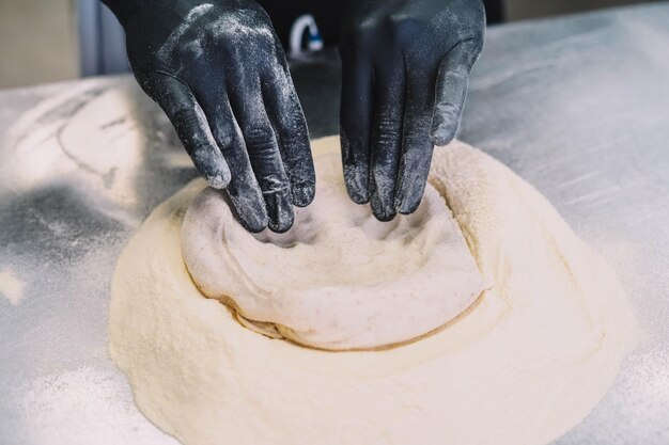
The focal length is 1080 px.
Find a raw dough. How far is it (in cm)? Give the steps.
Position in the image: (333, 268)
Endpoints: (184, 255), (481, 281)
Size in pixels = √((481 - 184)² + (281 - 255)²) = 298 px
Real size ≈ 17.5 cm
Depth = focal length × real size / size in pixels = 1080 × 17.5 / 298 = 63.4 cm
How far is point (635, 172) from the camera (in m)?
0.763
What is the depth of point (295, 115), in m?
0.669
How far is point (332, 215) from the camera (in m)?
0.683
